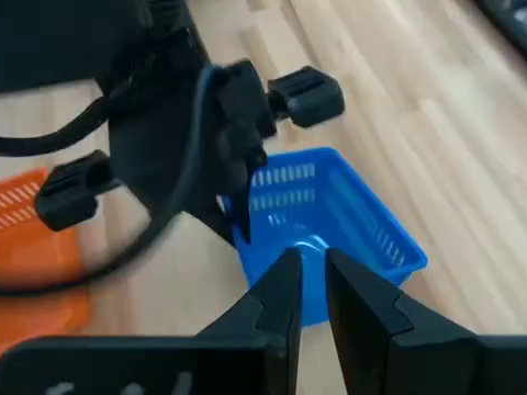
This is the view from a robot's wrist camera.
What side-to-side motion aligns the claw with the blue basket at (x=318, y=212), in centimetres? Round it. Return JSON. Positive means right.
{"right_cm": 2}
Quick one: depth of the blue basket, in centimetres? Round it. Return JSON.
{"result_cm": 34}
